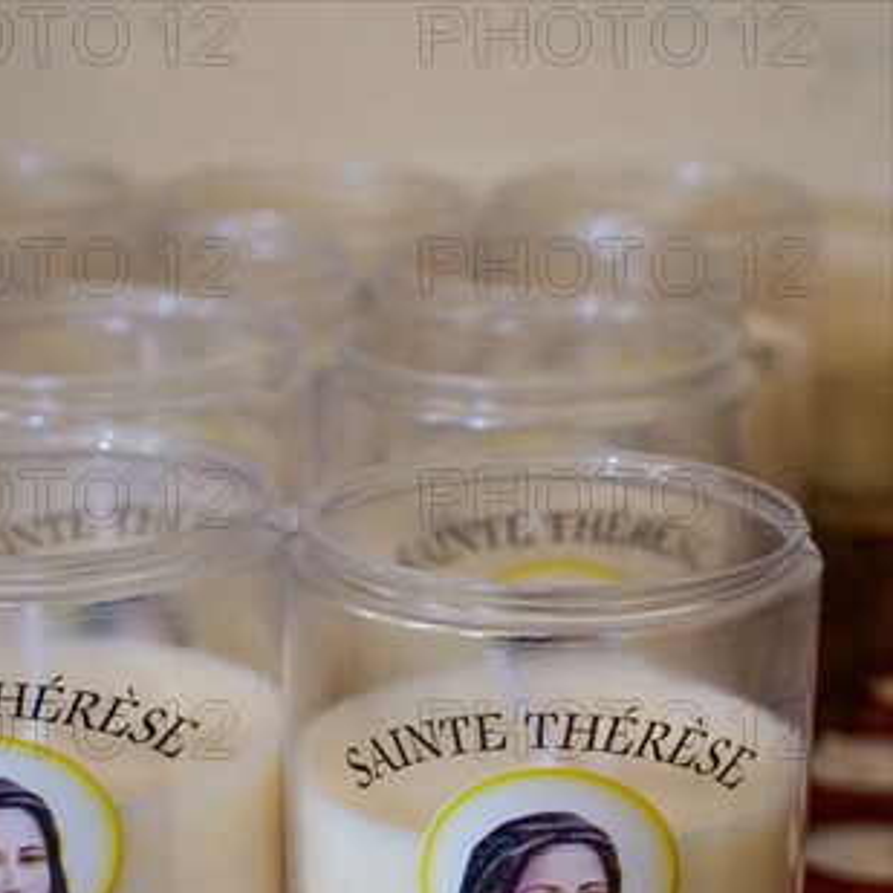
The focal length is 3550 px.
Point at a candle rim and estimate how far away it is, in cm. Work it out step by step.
Pixel: (538, 599)
Endpoints: (290, 553), (810, 541)
Size in the image = √((810 - 290)² + (553 - 541)²) = 520 px
True size ≈ 6.9 cm
Distance from the camera = focal length × true size / size in the image = 3550 × 6.9 / 520 = 47.1 cm
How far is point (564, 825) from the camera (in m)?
0.461
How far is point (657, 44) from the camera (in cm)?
61.6
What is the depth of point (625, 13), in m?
0.615
